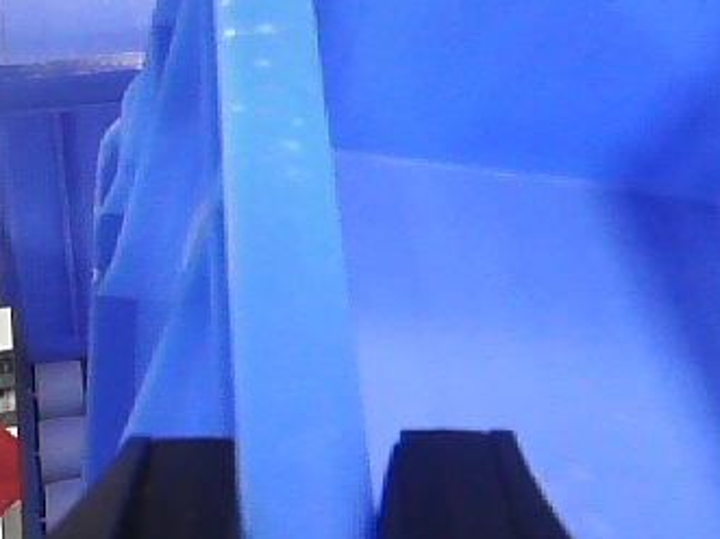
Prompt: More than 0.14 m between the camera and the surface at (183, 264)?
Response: Yes.

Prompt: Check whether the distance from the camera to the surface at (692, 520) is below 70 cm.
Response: Yes.

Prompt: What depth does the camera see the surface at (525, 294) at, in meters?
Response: Approximately 0.365 m.

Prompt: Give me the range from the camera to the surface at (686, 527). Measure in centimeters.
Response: Approximately 33.0 cm.

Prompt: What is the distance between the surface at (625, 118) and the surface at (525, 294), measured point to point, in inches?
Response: Approximately 2.7 in.

